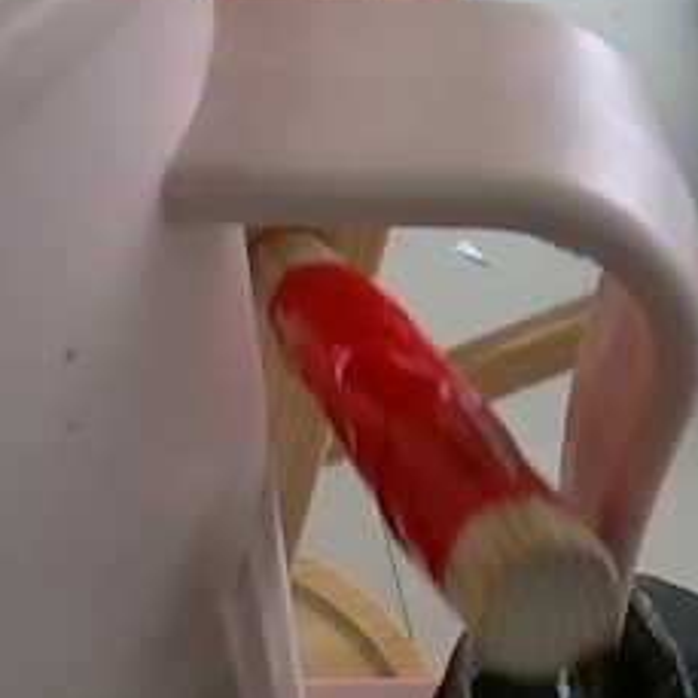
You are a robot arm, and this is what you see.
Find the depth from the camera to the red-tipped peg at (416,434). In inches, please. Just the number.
2.9
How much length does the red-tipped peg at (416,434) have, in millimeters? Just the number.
33
